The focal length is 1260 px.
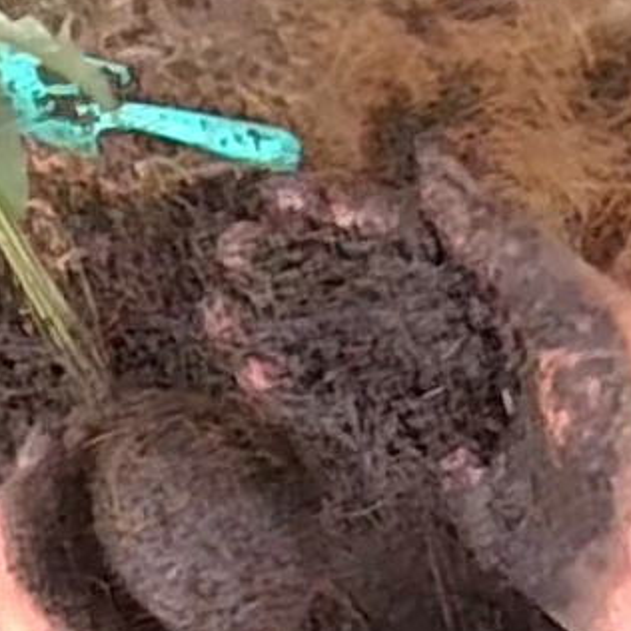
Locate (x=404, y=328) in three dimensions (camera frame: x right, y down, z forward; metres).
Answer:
(0.025, 0.004, 0.368)

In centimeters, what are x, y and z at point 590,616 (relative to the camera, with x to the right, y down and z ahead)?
(7.2, 7.9, 34.1)

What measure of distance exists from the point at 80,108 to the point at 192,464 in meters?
0.481

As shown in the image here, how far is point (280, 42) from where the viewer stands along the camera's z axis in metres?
0.839

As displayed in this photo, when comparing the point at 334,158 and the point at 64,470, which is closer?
the point at 64,470

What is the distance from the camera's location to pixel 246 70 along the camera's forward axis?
830mm

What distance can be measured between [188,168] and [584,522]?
1.693 feet

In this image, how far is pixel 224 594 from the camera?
363 mm

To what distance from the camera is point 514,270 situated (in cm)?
32.6

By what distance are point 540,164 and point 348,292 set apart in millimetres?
471

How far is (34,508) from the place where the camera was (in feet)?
1.174

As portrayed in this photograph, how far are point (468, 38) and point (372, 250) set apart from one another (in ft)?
1.597

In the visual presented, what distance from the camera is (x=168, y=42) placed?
84.3cm

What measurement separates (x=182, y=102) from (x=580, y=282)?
541 millimetres

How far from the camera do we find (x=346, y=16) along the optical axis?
0.832 metres

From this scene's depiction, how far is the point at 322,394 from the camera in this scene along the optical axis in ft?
1.217

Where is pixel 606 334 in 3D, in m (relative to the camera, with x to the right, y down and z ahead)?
(0.070, 0.005, 0.315)

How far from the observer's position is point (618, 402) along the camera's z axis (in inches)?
12.35

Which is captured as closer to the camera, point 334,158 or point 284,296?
point 284,296

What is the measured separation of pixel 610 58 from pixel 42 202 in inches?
15.32
